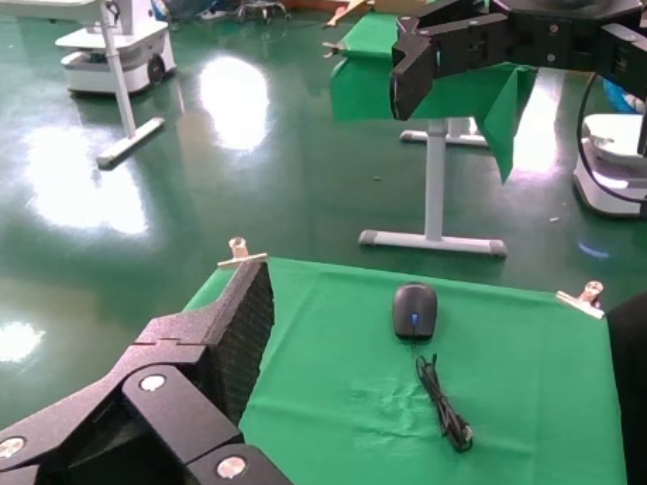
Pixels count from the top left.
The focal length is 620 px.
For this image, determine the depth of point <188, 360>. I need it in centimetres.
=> 11.7 centimetres
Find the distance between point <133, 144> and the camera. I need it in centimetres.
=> 254.2 centimetres
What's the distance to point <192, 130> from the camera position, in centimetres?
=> 268.6 centimetres
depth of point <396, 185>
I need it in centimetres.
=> 221.2 centimetres
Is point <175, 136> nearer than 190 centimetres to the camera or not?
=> no
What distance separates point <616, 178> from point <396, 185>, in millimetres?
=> 769 millimetres
